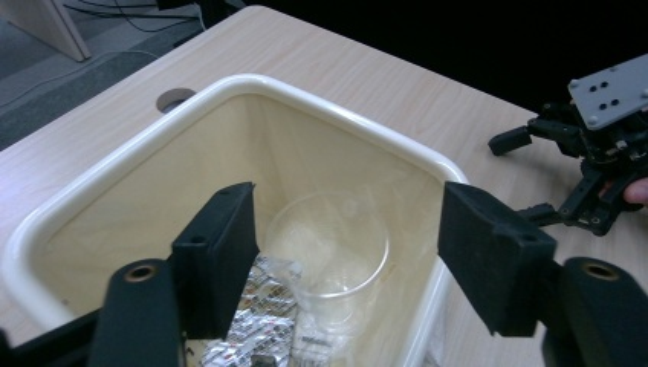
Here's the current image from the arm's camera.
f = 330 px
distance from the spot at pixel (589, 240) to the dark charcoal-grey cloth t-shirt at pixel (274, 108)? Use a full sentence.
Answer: I can't tell, because I don't see any dark charcoal-grey cloth t-shirt.
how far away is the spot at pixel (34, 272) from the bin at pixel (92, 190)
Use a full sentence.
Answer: The bin at pixel (92, 190) and the spot at pixel (34, 272) sit about 4.0 centimetres from each other.
